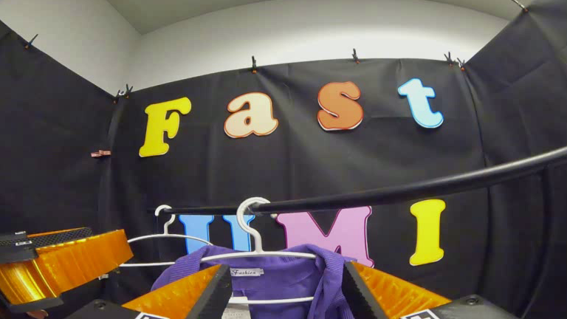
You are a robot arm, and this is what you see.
Range to the black rail near column 401, row 190?
A: 7.8 inches
B: 16.4 inches
A
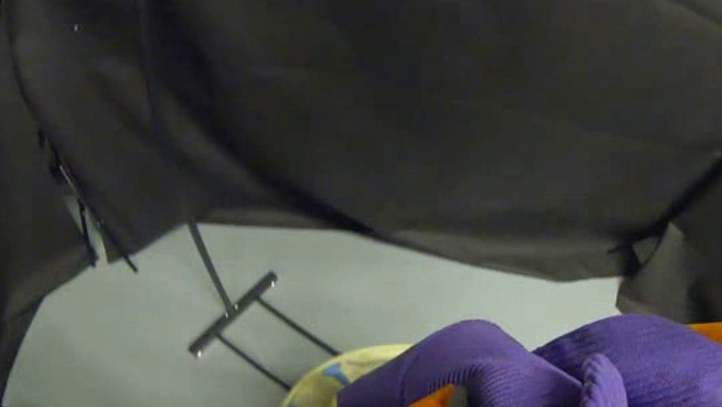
Range to pixel column 667, row 312?
A: 39.4 inches
B: 68.8 inches
A
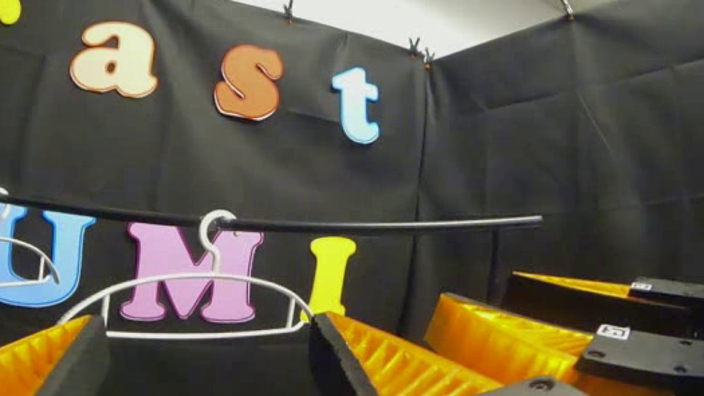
Range to pixel column 386, row 70?
A: 18.5 inches
B: 31.6 inches
C: 54.2 inches
C
